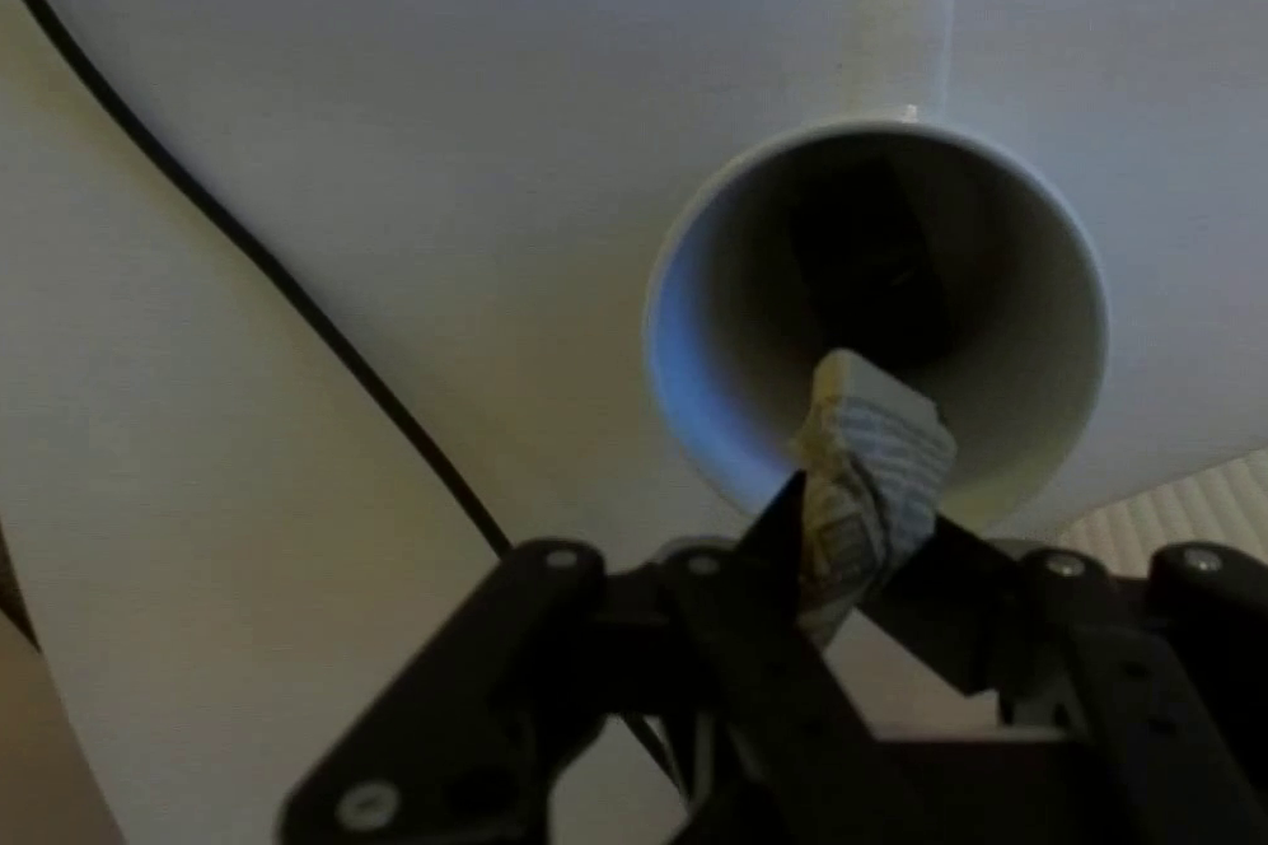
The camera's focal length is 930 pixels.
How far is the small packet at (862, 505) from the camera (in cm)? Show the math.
True size ≈ 2.0 cm
Edge pixels: (805, 490), (934, 525)
Size in pixels = √((934 − 805)² + (525 − 490)²) = 134 px
Depth = focal length × true size / size in pixels = 930 × 2.0 / 134 = 13.9 cm
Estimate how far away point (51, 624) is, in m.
0.407
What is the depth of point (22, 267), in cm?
33.6
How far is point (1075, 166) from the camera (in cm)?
24.4
